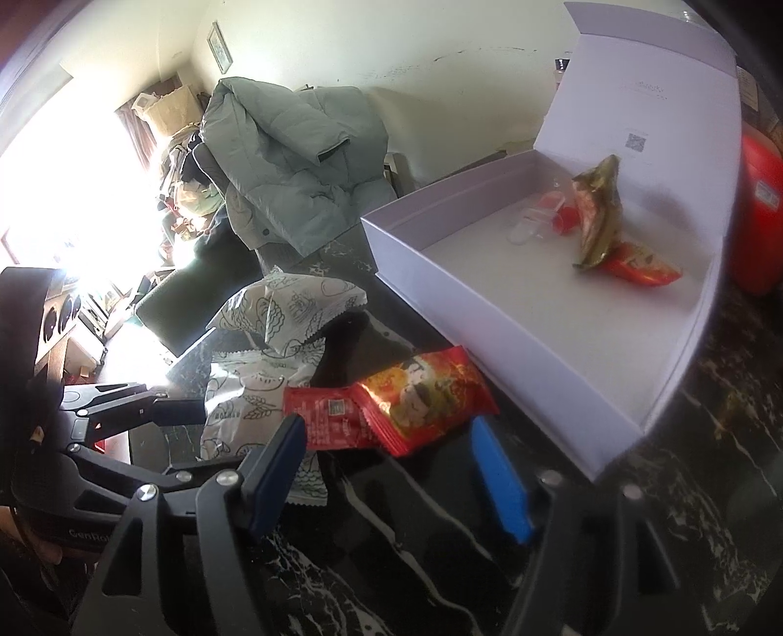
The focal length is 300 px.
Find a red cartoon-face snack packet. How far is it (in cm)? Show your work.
Position in the image: (411, 402)
Edge pixels: (368, 424), (480, 373)
Apparent size = √((480 − 368)² + (424 − 373)²) = 123 px
Physical size ≈ 6.4 cm
Distance = focal length × physical size / apparent size = 300 × 6.4 / 123 = 15.6 cm
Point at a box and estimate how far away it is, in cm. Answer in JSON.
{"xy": [591, 352], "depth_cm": 15.8}
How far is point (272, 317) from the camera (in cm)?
18.0
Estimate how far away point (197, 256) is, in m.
0.793
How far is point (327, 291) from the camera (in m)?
0.208
